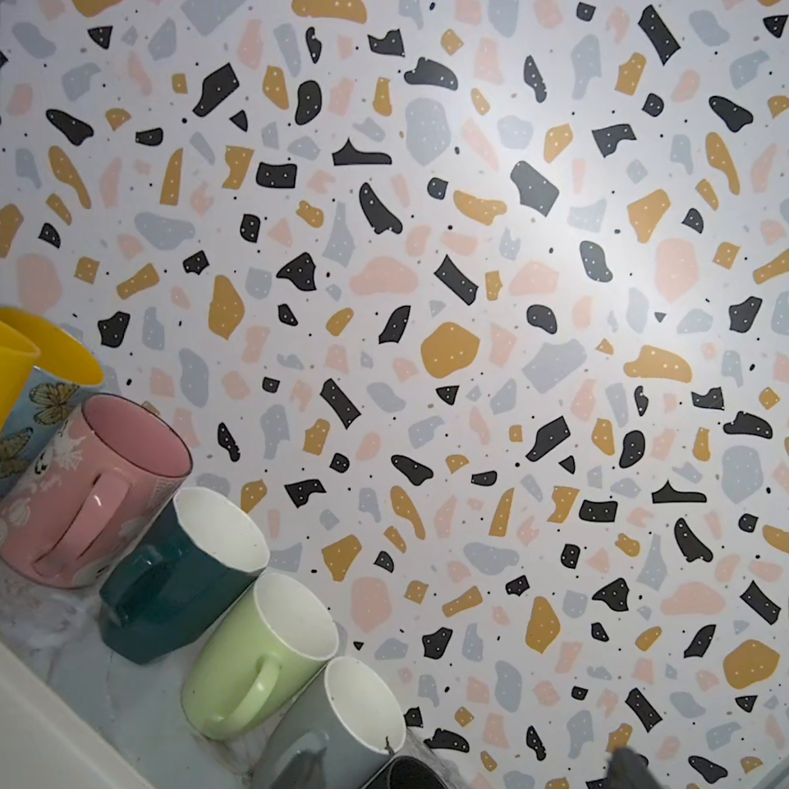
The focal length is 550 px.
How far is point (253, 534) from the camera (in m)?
0.459
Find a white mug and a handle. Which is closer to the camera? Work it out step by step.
White mug: pixel (354, 693), depth: about 44.2 cm
Handle: pixel (112, 488), depth: about 36.3 cm
Compare the depths: 36.3 < 44.2
Closer: handle
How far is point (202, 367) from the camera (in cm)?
63.1
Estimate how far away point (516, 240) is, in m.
0.613
